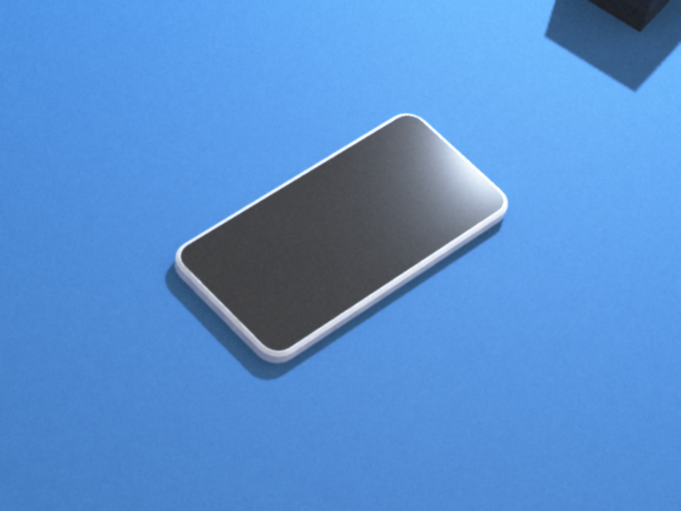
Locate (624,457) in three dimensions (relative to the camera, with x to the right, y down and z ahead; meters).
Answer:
(0.127, 0.091, 0.987)

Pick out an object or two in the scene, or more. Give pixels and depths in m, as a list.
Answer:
- phone (340, 237): 1.029 m

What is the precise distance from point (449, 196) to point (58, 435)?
22.9cm

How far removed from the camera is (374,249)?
1027 millimetres

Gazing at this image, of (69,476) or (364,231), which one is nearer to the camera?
(69,476)

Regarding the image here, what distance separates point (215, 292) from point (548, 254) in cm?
16.6

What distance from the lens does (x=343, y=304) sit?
3.297ft

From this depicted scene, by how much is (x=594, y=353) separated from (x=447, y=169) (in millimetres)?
117

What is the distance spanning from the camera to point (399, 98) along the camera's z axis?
1099 millimetres

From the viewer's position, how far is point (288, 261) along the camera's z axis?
101.5cm

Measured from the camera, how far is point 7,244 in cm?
100.7

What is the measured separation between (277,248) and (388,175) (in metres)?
0.074

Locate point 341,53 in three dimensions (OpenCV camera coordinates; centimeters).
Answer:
(0.1, -10.2, 111.2)

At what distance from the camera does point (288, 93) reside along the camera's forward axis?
3.577 ft

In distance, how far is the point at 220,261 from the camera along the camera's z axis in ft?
3.312

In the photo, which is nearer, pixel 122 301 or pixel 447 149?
pixel 122 301

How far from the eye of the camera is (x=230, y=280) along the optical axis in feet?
3.292
